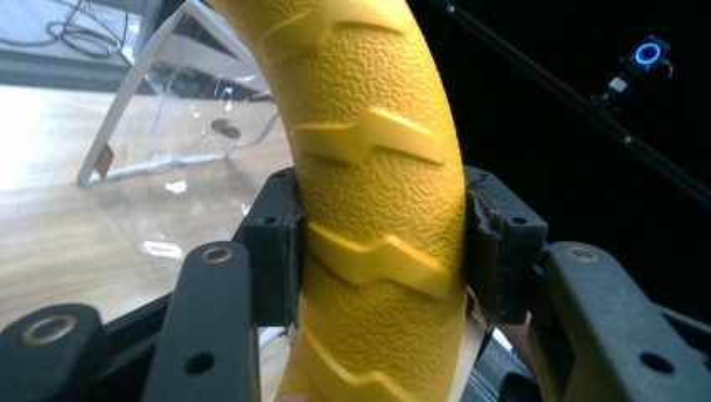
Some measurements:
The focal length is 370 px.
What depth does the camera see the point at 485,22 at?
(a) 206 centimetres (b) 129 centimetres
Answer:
(b) 129 centimetres
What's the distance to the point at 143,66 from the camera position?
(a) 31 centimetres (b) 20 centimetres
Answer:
(a) 31 centimetres
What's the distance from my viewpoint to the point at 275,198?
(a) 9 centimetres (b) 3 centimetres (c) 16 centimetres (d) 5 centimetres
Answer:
(a) 9 centimetres
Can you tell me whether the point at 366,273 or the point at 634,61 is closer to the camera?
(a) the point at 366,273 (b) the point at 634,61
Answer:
(a) the point at 366,273
